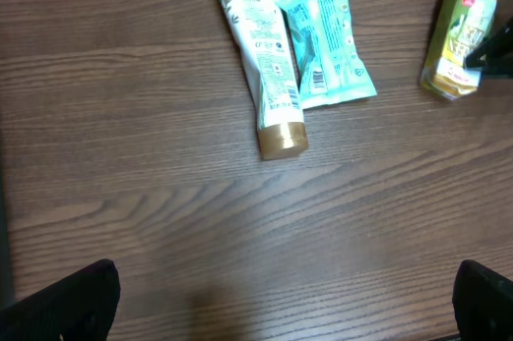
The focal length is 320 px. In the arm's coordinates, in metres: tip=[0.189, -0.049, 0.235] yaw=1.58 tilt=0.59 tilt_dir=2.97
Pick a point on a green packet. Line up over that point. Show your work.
Green packet: at (337, 82)
Spot straight below the gripper: (251, 224)
Gap right in the image ≈ 0.086 m
Gap up in the image ≈ 0.151 m
Image right, in the arm's axes = (cos(yaw), sin(yaw)) = (cos(1.58), sin(1.58)) = (-0.009, 1.000)
Image up, in the arm's axes = (-sin(yaw), cos(yaw)) = (-1.000, -0.009)
Move = gap right · image right + gap up · image up = 0.086 · (-0.009, 1.000) + 0.151 · (-1.000, -0.009) = (-0.152, 0.085) m
Goal = tip + move = (0.189, -0.049) + (-0.152, 0.085) = (0.037, 0.036) m
Distance to move = √((-0.152)² + 0.085²) = 0.174 m
Lined up already (within 0.02 m)? 0.174 ≥ 0.02, so no
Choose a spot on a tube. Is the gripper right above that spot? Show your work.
Tube: at (247, 2)
Spot straight below the gripper: (251, 224)
Gap right in the image ≈ -0.011 m
Gap up in the image ≈ 0.230 m
Image right, in the arm's axes = (cos(yaw), sin(yaw)) = (cos(1.58), sin(1.58)) = (-0.009, 1.000)
Image up, in the arm's axes = (-sin(yaw), cos(yaw)) = (-1.000, -0.009)
Move = gap right · image right + gap up · image up = -0.011 · (-0.009, 1.000) + 0.230 · (-1.000, -0.009) = (-0.230, -0.013) m
Goal = tip + move = (0.189, -0.049) + (-0.230, -0.013) = (-0.041, -0.062) m
Distance to move = √((-0.230)² + (-0.013)²) = 0.230 m
Lined up (within 0.02 m)? 0.230 ≥ 0.02, so no
